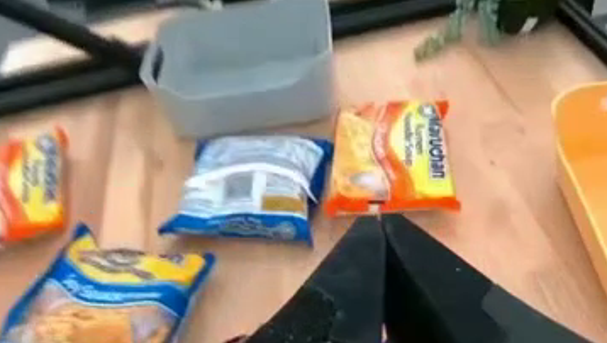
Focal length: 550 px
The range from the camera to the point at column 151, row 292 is 0.407 meters.
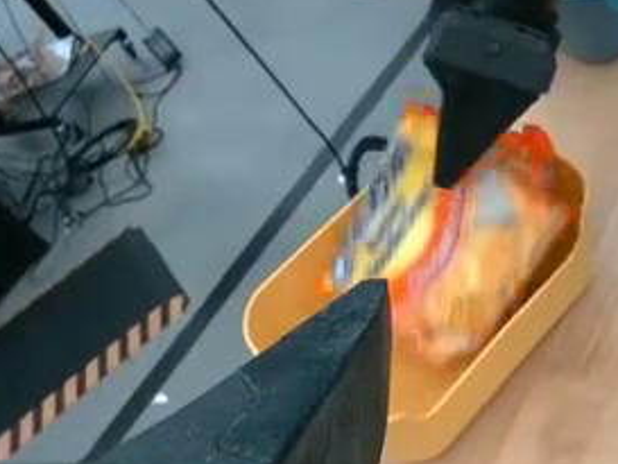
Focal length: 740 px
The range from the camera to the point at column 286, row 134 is 2.344 meters.
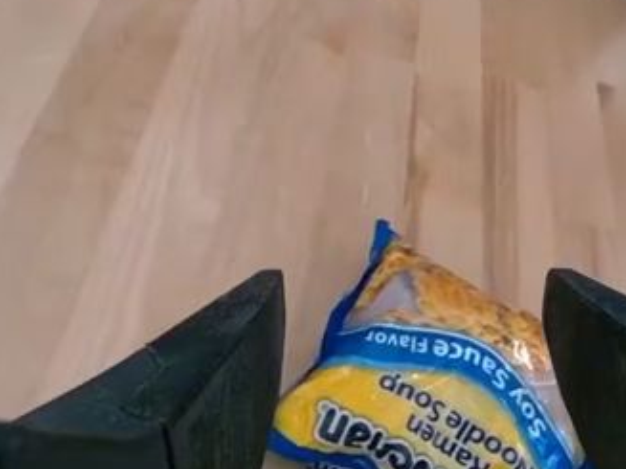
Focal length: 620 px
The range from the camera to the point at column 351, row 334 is 0.253 meters.
